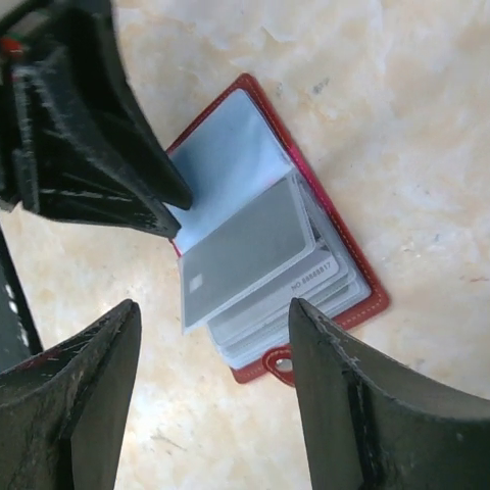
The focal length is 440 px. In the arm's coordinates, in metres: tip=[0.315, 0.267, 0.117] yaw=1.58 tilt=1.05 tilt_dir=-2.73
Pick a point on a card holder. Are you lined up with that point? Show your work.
Card holder: pixel (272, 245)
Spot straight below the gripper: (327, 296)
Offset right in the picture: about -0.017 m
Offset up in the picture: about 0.026 m
Picture right, in the arm's axes = (cos(yaw), sin(yaw)) = (cos(1.58), sin(1.58)) = (-0.009, 1.000)
Picture up, in the arm's axes = (-sin(yaw), cos(yaw)) = (-1.000, -0.009)
Move = offset right * picture right + offset up * picture up = -0.017 * (-0.009, 1.000) + 0.026 * (-1.000, -0.009) = (-0.026, -0.017) m
Goal = tip + move = (0.315, 0.267) + (-0.026, -0.017) = (0.289, 0.250) m
Distance to move = sqrt((-0.026)^2 + (-0.017)^2) = 0.031 m
Lined up (within 0.02 m)? 0.031 >= 0.02, so no
